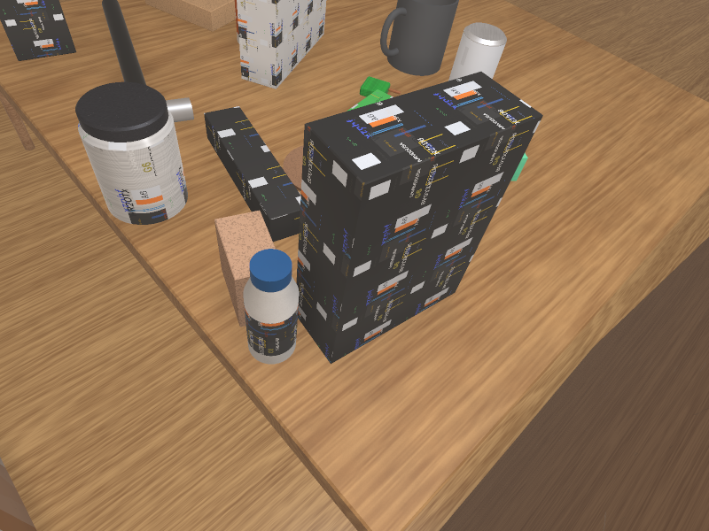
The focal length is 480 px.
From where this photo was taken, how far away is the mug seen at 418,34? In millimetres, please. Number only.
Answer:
701
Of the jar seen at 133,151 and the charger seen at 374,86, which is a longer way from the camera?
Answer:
charger
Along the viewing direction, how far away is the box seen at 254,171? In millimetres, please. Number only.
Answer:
508
